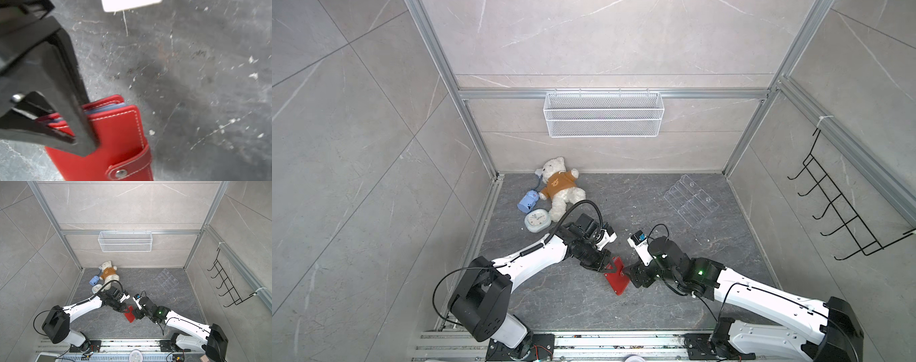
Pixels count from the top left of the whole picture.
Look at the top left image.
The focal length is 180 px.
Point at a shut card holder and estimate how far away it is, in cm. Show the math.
Position in the image: (92, 175)
Opposite edges: (58, 170), (147, 140)
Size in the image = √((147 - 58)² + (170 - 140)²) = 94 px
Physical size ≈ 7.5 cm
Distance = focal length × physical size / size in the image = 180 × 7.5 / 94 = 14.4 cm
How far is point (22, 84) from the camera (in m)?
0.094
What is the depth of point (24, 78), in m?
0.092
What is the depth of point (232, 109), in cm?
25.3
